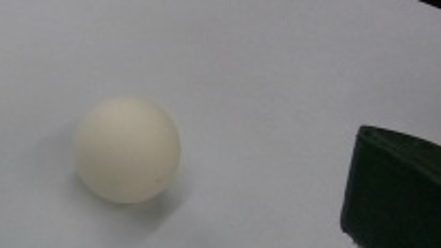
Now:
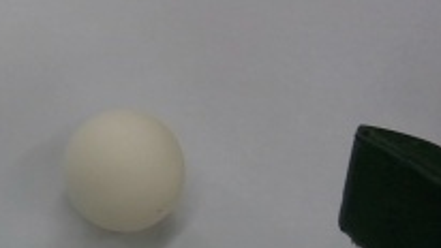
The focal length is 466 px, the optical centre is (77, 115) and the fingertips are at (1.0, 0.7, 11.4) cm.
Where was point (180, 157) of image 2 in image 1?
[177, 139]
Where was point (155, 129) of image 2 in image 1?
[155, 113]
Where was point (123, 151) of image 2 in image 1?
[126, 128]
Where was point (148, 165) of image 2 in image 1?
[149, 140]
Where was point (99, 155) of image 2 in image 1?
[105, 132]
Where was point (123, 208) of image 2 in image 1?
[127, 178]
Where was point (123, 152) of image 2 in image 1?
[126, 129]
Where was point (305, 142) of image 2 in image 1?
[295, 138]
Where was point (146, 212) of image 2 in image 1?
[147, 184]
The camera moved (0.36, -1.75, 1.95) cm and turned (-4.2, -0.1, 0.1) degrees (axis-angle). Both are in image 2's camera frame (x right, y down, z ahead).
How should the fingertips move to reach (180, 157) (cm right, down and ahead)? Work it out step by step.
In image 1: (177, 139)
Lens distortion: small
With the camera's turn undone = (177, 139) rotated by (4.2, 0.1, -0.1) degrees = (178, 105)
Parallax in y = 105 − 157 = -52 px
Pixels from centre = 105 − 115 = -10 px
Depth = (focal length × move down − pixels from centre × move ahead) ÷ parallax = (466 × (-1.75) − (-10) × 1.95) ÷ (-52) = (-815.5 − (-19.5)) ÷ (-52) = -796 ÷ (-52) = 15.3 cm
Right of the camera = (x − centre x) × depth ÷ focal length = (180 − 77) × 15.3 ÷ 466 = 3.4 cm
Down from the camera = (y − centre y) × depth ÷ focal length = (157 − 115) × 15.3 ÷ 466 = 1.4 cm
Offset = (right, down, depth) − fingertips = (3.4, 1.4, 15.3) − (1.0, 0.7, 11.4) = (2.4, 0.7, 3.9) cm
Between the fingers? no
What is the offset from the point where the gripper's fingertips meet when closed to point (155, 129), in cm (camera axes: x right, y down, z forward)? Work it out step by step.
In image 1: (155, 113)
Lens distortion: small
With the camera's turn undone = (155, 113) rotated by (4.2, 0.1, -0.1) degrees = (156, 79)
Parallax in y = 79 − 129 = -50 px
Pixels from centre = 79 − 115 = -36 px
Depth = (focal length × move down − pixels from centre × move ahead) ÷ parallax = (466 × (-1.75) − (-36) × 1.95) ÷ (-50) = (-815.5 − (-70.2)) ÷ (-50) = -745.3 ÷ (-50) = 14.9 cm
Right of the camera = (x − centre x) × depth ÷ focal length = (155 − 77) × 14.9 ÷ 466 = 2.5 cm
Down from the camera = (y − centre y) × depth ÷ focal length = (129 − 115) × 14.9 ÷ 466 = 0.4 cm
Offset = (right, down, depth) − fingertips = (2.5, 0.4, 14.9) − (1.0, 0.7, 11.4) = (1.5, -0.3, 3.5) cm
Between the fingers? no
